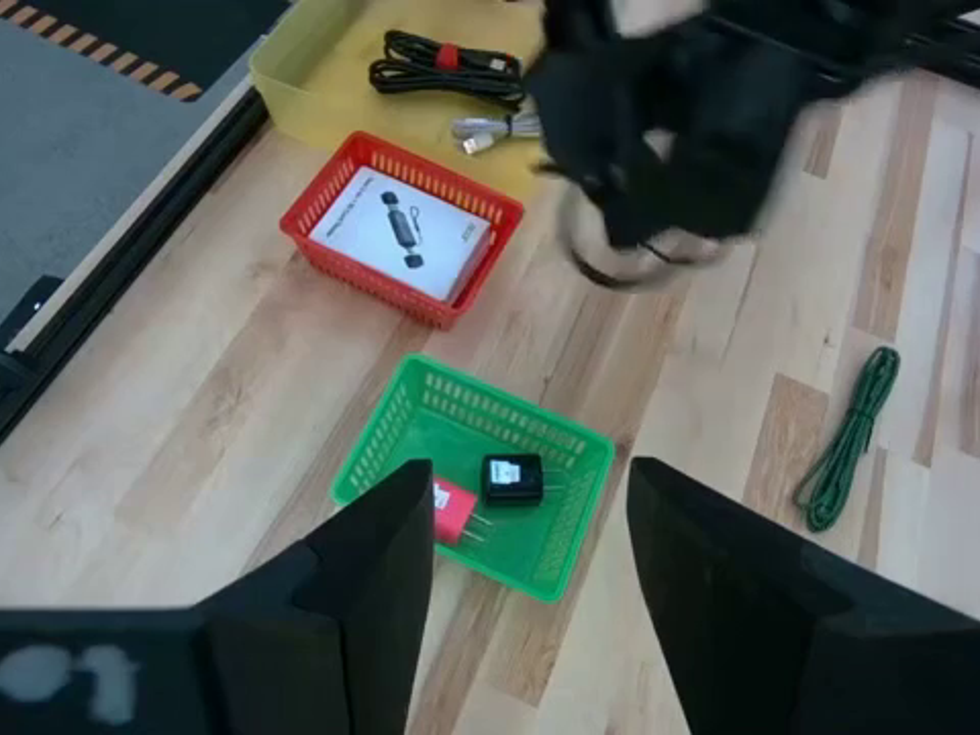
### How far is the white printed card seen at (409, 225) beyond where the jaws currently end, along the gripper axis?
0.426 m.

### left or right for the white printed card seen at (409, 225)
Left.

